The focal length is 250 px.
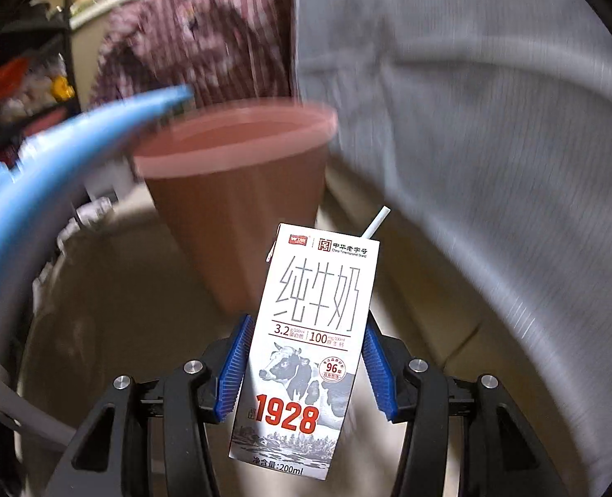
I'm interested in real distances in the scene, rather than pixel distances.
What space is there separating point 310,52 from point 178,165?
1.169ft

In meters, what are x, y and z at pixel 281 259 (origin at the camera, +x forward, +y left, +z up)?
(0.112, 0.011, -0.005)

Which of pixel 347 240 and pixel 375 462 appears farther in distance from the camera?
pixel 375 462

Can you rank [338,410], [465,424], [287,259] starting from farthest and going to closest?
1. [287,259]
2. [338,410]
3. [465,424]

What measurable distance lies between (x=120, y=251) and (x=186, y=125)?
0.35m

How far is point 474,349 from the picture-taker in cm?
18.4

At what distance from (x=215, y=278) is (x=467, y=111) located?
0.31 metres

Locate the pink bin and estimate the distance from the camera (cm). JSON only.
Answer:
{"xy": [239, 185], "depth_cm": 20.1}

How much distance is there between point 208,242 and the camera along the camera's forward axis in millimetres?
249

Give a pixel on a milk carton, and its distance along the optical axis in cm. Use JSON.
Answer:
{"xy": [309, 358], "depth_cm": 9.4}

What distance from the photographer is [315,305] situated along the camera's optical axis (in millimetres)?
103

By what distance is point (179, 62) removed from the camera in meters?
0.58

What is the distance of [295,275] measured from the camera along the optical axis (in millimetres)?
108

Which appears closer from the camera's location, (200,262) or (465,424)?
(465,424)

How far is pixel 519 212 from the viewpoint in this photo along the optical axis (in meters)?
0.10

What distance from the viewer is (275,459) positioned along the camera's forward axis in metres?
0.08

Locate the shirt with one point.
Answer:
(190, 41)

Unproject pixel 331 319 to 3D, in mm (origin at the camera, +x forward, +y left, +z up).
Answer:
(100, -11, -29)

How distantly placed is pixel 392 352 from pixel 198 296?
0.39 meters

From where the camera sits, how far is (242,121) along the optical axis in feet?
1.20
